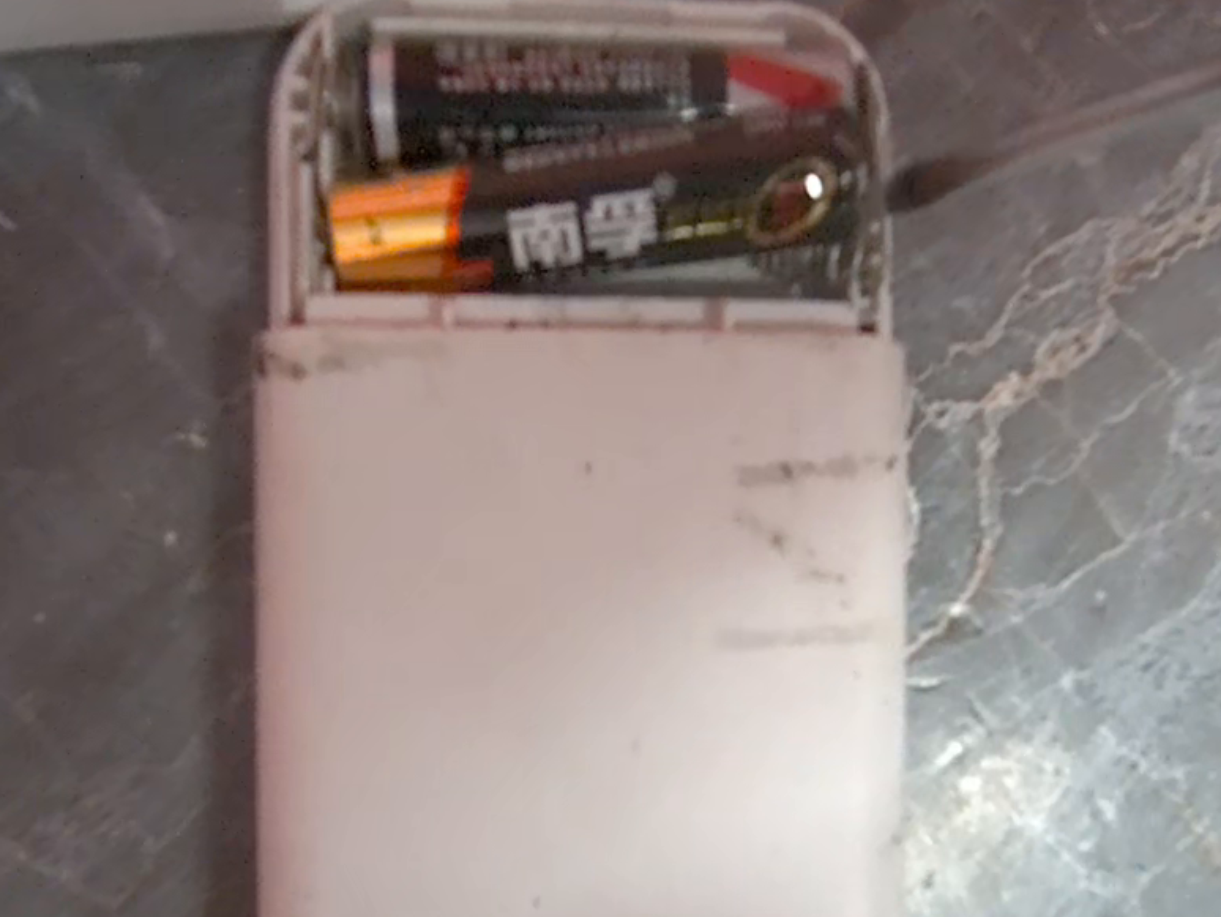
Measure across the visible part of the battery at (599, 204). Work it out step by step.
True size ≈ 1.0 cm
Endpoints: (590, 142), (609, 272)
Size in the image = sqrt((609 - 590)^2 + (272 - 142)^2) = 131 px
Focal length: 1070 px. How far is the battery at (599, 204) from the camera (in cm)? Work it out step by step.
Depth = focal length * true size / size in the image = 1070 * 1.0 / 131 = 8.2 cm
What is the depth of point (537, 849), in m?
0.084
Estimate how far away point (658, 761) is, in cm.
8.5
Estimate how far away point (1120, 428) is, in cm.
11.1
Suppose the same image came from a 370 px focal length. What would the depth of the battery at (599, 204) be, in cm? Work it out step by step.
Depth = focal length * true size / size in the image = 370 * 1.0 / 131 = 2.8 cm
